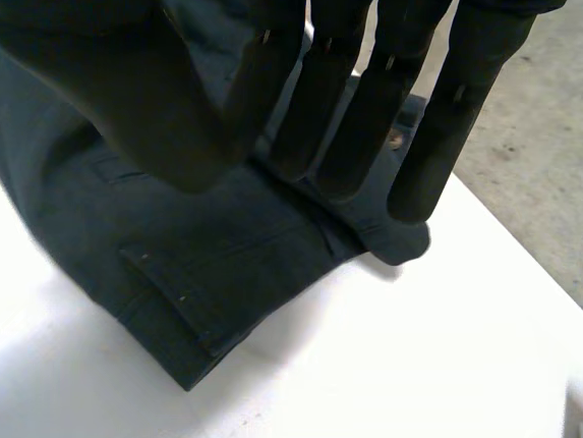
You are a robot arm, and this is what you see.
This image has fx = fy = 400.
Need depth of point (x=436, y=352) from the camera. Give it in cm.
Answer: 26.7
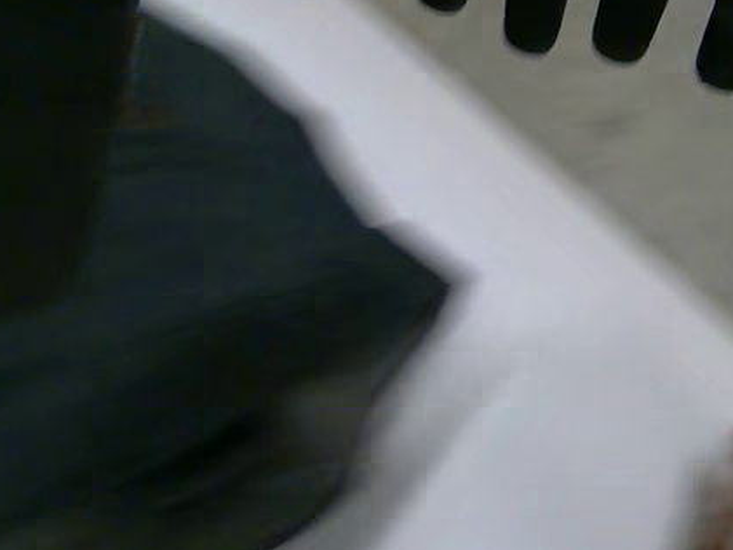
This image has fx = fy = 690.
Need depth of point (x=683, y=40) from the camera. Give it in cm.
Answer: 57.0
